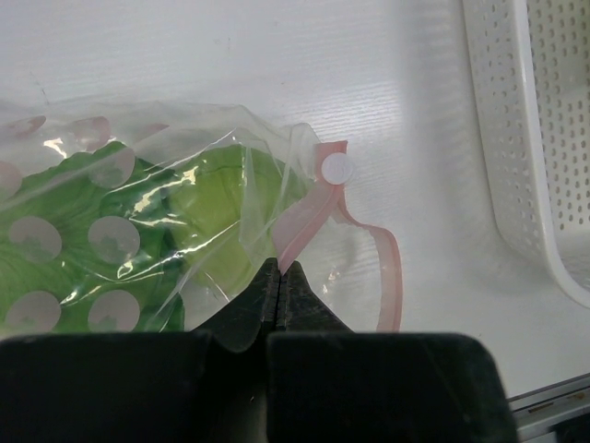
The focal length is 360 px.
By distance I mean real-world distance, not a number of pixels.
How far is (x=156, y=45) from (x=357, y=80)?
0.155 metres

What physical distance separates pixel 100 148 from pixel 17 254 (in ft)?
0.297

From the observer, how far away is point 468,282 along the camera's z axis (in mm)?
332

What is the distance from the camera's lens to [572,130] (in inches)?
12.71

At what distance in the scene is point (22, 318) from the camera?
0.706 ft

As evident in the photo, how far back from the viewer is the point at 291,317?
86mm

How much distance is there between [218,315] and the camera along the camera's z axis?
8.9 centimetres

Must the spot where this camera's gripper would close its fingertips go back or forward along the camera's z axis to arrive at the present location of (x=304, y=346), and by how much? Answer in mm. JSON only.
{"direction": "back", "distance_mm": 116}

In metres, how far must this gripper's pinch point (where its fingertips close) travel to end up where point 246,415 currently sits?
0.089

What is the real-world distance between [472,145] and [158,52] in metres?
0.266

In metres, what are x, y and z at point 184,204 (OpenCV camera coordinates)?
(-0.076, -0.015, 0.242)

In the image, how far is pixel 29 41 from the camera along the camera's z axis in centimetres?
24.9

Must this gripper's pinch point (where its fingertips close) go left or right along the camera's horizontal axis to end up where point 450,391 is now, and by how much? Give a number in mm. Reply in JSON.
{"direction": "right", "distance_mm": 19}

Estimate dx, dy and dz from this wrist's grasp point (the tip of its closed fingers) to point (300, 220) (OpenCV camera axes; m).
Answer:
(0.007, -0.019, 0.006)

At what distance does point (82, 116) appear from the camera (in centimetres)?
25.9

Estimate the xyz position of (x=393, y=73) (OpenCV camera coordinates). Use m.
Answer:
(0.078, -0.125, 0.294)

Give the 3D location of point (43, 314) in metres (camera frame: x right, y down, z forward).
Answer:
(-0.155, 0.053, 0.218)

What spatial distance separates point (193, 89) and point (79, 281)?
15.6cm

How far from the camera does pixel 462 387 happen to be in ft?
0.101

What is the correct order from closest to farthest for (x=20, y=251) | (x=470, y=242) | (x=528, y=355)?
1. (x=20, y=251)
2. (x=470, y=242)
3. (x=528, y=355)

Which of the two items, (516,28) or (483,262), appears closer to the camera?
(516,28)

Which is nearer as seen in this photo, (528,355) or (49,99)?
(49,99)

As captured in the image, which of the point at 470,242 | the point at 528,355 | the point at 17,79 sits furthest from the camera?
the point at 528,355

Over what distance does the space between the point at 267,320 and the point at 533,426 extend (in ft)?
1.380

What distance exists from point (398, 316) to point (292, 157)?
0.542ft

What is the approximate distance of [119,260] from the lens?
9.02 inches

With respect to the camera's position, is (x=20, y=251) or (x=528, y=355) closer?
(x=20, y=251)
